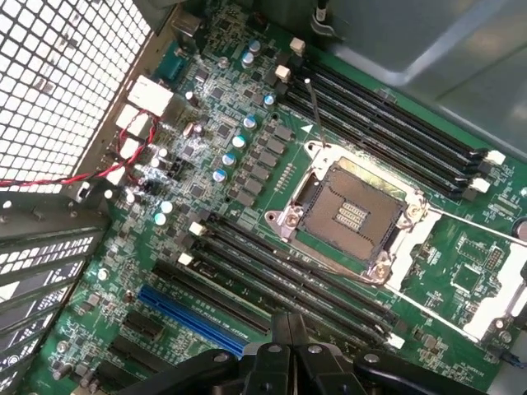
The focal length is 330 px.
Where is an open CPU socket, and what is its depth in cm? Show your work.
Position in the image: (355, 213)
Opposite edges: (297, 186), (410, 250)
Span in the image = sqrt((410 - 297)^2 + (250 - 186)^2) = 130 px
Real span: about 8.6 cm
Distance from the camera = focal length * real span / span in the image = 330 * 8.6 / 130 = 21.8 cm
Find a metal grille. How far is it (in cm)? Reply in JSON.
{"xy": [58, 81], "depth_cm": 14.6}
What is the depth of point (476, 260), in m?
0.225
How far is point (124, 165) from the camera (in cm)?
21.2
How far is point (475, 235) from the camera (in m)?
0.226
